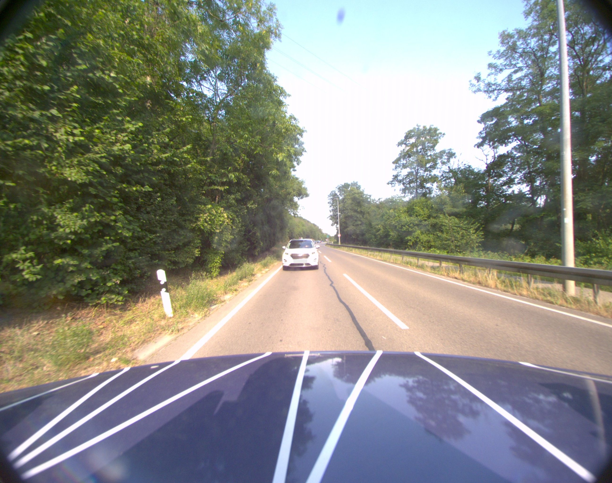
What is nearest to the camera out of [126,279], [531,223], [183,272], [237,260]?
[126,279]

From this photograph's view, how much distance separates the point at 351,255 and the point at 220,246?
1626 cm

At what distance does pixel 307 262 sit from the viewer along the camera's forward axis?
1078 cm

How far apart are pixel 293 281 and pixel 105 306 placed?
5.79m

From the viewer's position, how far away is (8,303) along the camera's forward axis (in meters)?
3.41

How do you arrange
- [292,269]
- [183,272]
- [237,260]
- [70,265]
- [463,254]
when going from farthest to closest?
1. [463,254]
2. [292,269]
3. [237,260]
4. [183,272]
5. [70,265]

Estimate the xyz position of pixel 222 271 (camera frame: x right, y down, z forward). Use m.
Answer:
(-4.31, 1.40, 10.93)

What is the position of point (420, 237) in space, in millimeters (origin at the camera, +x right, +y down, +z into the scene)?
(10641, -582, 20191)

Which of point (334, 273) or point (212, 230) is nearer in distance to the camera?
point (212, 230)

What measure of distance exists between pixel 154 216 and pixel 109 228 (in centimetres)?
138

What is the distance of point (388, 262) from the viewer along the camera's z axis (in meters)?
14.7

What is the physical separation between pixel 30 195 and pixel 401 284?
912cm

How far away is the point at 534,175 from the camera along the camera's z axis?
17.2 meters

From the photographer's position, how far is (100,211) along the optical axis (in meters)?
4.19

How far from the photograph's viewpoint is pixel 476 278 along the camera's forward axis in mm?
7751

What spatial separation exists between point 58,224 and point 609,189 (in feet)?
69.1

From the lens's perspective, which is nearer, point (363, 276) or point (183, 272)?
point (183, 272)

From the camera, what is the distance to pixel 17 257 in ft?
10.4

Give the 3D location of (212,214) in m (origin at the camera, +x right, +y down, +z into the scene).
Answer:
(-3.54, -1.11, 8.01)

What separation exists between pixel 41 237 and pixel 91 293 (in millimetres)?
1842

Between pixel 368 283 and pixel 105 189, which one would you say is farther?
pixel 368 283

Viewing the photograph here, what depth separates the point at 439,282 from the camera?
7.97 metres

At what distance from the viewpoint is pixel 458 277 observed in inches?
331
